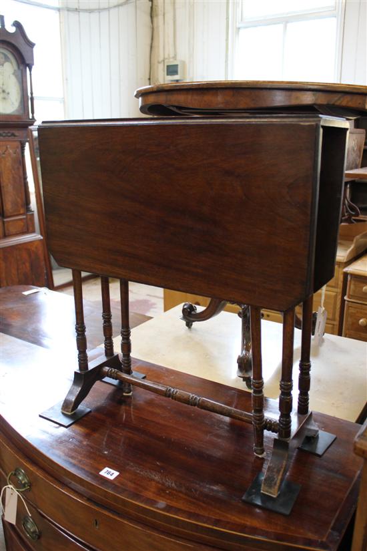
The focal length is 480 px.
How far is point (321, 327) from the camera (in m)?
1.645
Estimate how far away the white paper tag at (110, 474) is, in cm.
97.7
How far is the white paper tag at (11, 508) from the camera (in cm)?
119.3
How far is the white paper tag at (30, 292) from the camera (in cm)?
227.3
